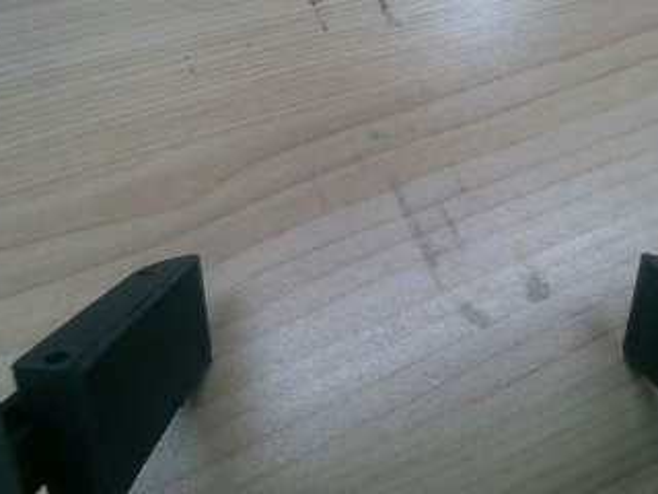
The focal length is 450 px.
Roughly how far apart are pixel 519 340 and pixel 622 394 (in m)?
0.024

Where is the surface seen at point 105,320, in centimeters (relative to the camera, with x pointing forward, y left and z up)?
(6.8, 3.2, -1.1)

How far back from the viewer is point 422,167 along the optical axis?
119 mm

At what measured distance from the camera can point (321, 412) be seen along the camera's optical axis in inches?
3.84

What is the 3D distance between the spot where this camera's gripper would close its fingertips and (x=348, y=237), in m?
0.018

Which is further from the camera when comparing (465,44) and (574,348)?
(465,44)

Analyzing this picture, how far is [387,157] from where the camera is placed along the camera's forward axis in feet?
0.399

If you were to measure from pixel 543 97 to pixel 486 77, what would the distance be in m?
0.018

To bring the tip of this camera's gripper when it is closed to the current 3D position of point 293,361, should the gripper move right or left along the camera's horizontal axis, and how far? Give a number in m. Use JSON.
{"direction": "left", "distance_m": 0.028}

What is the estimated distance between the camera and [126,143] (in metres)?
0.132

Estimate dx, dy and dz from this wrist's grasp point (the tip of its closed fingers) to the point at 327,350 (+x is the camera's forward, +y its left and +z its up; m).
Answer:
(-0.010, 0.020, -0.016)

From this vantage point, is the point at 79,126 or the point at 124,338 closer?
the point at 124,338

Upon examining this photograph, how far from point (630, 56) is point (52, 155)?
17.3cm

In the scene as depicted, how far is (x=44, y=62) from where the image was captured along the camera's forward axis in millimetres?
147

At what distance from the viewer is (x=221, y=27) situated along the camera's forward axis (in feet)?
0.483

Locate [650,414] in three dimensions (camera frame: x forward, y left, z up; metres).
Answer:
(0.090, -0.070, -0.036)

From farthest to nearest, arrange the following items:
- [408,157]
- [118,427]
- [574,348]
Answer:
[408,157], [574,348], [118,427]

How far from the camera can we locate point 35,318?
0.113m

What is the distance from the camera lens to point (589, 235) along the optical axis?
0.352ft

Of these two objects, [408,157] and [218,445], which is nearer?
[218,445]

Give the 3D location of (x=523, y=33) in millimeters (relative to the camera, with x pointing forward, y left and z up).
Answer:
(136, -62, 68)

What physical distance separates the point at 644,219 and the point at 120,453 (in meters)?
0.124

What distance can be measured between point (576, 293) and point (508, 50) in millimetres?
79

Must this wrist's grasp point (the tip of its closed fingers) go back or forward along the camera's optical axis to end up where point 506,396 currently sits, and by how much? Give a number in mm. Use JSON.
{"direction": "back", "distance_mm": 18}

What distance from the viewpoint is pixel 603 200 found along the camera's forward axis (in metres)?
0.111

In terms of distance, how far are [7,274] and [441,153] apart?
4.54 inches

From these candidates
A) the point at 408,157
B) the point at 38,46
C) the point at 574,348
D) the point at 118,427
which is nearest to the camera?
the point at 118,427
